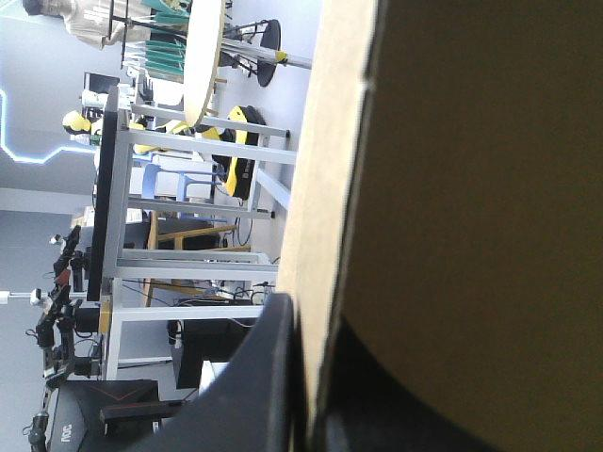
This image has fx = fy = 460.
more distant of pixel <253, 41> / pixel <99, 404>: pixel <253, 41>
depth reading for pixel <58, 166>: 17 feet
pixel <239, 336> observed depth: 9 feet
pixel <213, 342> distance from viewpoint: 8 feet
